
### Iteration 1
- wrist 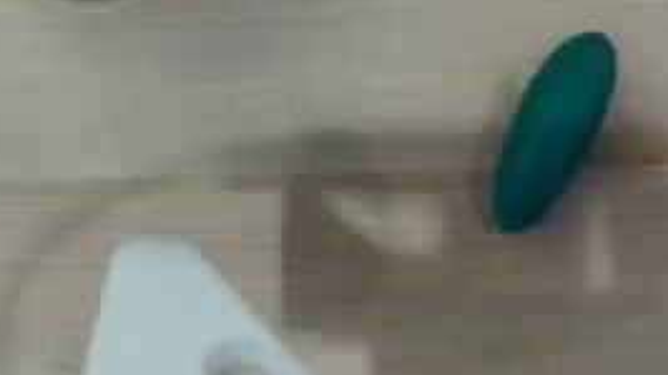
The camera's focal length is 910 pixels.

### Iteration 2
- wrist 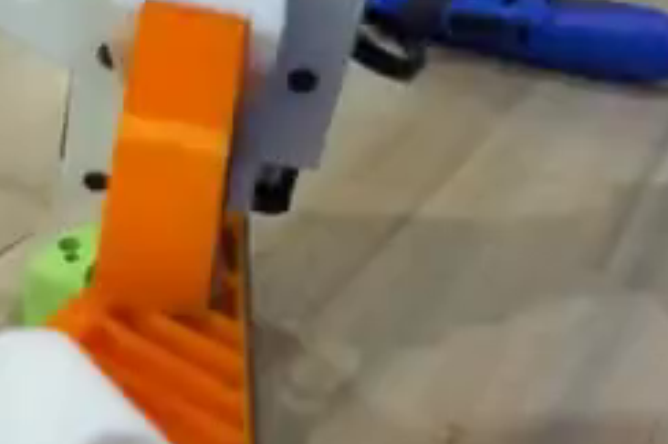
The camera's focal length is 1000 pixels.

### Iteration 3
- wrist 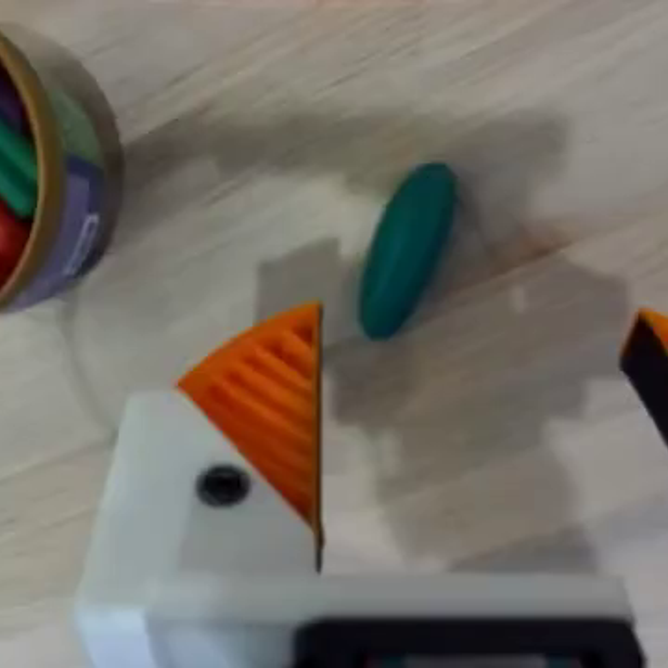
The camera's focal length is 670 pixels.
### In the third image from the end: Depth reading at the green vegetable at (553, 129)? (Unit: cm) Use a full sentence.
The camera is separated from the green vegetable at (553, 129) by 37.5 centimetres.

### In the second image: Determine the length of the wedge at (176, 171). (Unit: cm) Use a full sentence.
The true length of the wedge at (176, 171), not its pixel size, is 5.1 centimetres.

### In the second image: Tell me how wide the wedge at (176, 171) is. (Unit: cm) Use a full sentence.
Width-wise, the wedge at (176, 171) comes in at 1.8 centimetres.

